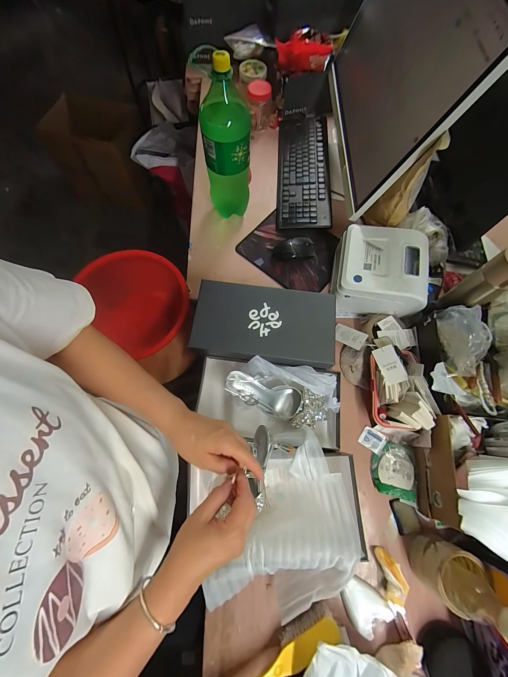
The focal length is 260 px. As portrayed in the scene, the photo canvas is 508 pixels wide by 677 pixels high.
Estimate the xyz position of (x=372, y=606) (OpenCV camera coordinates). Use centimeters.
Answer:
(20.6, 46.5, 45.2)

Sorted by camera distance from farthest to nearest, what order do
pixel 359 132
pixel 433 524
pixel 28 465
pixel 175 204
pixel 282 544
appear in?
1. pixel 175 204
2. pixel 359 132
3. pixel 433 524
4. pixel 282 544
5. pixel 28 465

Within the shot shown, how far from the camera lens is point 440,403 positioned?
481 millimetres

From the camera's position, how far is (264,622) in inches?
18.01

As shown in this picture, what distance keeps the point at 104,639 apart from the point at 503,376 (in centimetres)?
69.8

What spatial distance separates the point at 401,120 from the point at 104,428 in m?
0.98

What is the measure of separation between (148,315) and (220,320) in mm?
354

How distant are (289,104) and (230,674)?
141.1 centimetres

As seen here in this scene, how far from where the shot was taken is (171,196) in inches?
50.21

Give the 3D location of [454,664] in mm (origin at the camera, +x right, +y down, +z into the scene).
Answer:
(318, 516, 412)

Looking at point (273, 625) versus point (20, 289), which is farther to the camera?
point (273, 625)

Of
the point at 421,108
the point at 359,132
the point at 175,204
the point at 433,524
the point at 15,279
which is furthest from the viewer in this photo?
the point at 175,204

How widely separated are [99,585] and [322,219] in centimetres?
80.6

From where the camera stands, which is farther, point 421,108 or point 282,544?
point 421,108

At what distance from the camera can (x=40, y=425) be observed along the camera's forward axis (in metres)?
0.20

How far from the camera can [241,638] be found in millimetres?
452

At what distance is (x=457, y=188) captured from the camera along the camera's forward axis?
68.2 centimetres

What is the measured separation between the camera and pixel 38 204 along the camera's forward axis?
5.228 feet

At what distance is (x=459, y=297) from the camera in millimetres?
552

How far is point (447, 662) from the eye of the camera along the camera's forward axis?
0.41 metres

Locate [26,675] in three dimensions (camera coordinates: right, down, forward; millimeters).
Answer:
(-148, 219, 169)

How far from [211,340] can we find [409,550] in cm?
54.8

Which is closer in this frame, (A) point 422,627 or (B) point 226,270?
(A) point 422,627
